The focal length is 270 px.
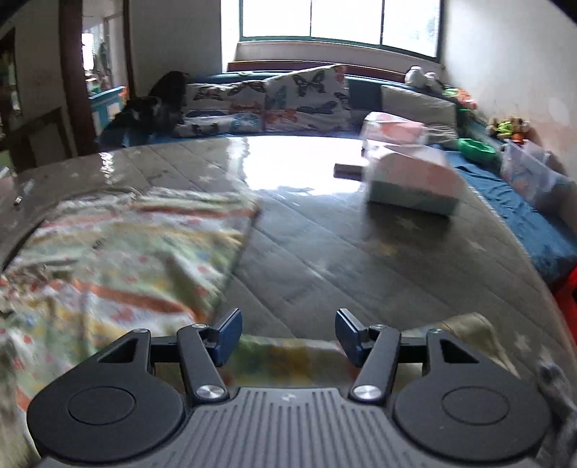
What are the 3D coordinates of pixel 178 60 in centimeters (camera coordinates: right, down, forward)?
(-85.5, -145.9, 155.3)

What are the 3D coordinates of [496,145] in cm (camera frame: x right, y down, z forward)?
(137.0, -68.5, 126.7)

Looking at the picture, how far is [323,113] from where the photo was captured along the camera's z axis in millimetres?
1611

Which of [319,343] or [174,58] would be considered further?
[174,58]

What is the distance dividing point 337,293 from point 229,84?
6.012 feet

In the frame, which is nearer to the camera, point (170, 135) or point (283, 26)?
point (170, 135)

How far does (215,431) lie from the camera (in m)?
0.04

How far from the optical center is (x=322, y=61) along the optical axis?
2051 millimetres

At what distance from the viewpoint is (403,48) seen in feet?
6.54

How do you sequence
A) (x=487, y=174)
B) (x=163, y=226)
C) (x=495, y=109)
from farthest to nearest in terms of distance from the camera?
(x=495, y=109)
(x=487, y=174)
(x=163, y=226)

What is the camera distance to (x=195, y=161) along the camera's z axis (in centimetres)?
40.5

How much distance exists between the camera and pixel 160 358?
0.08 metres

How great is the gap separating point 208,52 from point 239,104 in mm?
588

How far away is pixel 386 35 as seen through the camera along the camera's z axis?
1.93m

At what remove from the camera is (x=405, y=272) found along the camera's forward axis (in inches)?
8.73

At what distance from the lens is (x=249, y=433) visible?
4.3 cm

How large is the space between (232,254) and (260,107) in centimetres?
167.8

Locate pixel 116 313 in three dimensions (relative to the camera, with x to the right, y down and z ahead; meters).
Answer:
(-0.135, 0.050, 0.173)

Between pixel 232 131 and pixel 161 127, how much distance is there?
0.46 meters

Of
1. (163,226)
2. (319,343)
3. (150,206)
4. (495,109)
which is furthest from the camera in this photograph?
(495,109)

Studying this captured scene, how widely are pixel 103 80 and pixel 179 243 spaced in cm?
442.6

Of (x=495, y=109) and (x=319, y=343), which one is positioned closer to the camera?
(x=319, y=343)

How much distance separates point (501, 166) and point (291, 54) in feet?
6.61
